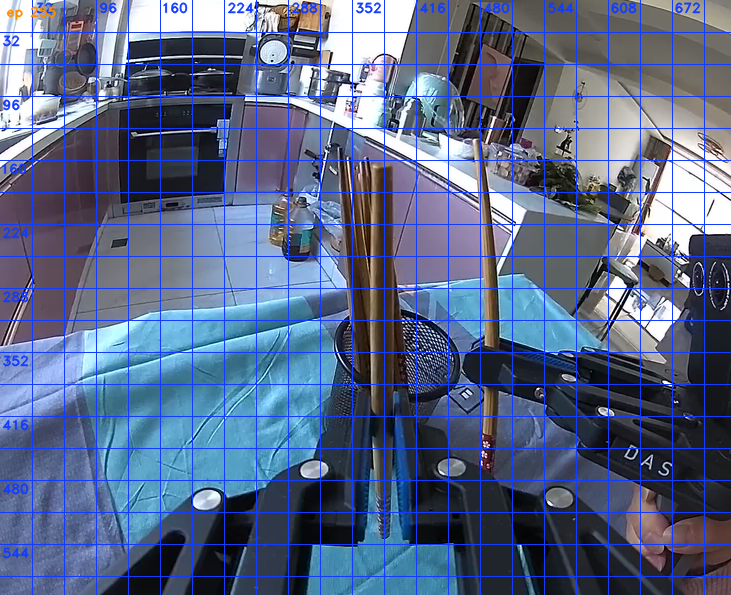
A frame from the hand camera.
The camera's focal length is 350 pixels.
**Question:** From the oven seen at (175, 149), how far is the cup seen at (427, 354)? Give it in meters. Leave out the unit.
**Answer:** 2.3

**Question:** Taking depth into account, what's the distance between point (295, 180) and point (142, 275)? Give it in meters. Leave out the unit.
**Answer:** 1.1

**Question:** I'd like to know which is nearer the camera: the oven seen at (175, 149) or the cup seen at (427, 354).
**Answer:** cup

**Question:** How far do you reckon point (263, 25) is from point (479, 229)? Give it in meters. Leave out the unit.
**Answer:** 2.4

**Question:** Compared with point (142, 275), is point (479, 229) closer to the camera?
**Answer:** yep

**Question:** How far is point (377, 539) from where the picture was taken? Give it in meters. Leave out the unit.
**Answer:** 0.2

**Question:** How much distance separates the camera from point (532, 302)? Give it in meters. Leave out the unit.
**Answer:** 0.5

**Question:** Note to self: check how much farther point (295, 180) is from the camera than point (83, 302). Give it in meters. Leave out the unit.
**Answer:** 0.9

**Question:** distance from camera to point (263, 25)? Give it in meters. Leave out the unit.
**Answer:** 2.0

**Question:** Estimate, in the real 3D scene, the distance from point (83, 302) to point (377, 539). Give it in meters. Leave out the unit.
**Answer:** 1.7

